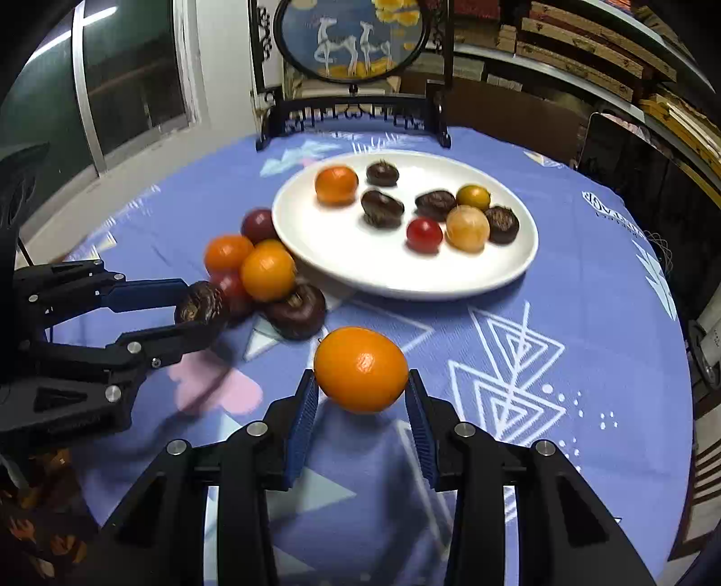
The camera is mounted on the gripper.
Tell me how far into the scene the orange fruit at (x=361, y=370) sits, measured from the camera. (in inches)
4.0in
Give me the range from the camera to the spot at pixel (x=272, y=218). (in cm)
22.1cm
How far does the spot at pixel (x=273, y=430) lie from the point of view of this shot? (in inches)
3.0in
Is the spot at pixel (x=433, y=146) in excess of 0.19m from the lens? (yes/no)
yes
